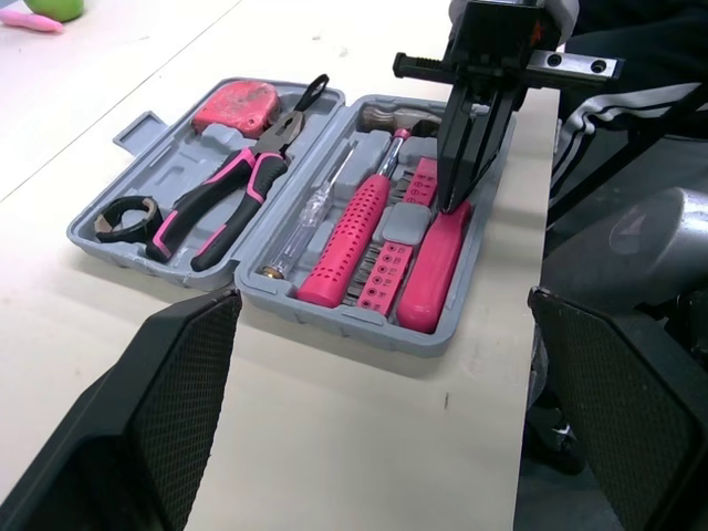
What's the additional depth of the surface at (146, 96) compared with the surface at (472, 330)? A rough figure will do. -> By about 0.21m.
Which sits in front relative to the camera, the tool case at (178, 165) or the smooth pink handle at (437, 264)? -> The smooth pink handle, by the look of it.
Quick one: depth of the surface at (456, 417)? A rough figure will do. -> Roughly 0.19m from the viewpoint.
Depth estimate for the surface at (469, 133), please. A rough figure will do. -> About 0.23m from the camera.
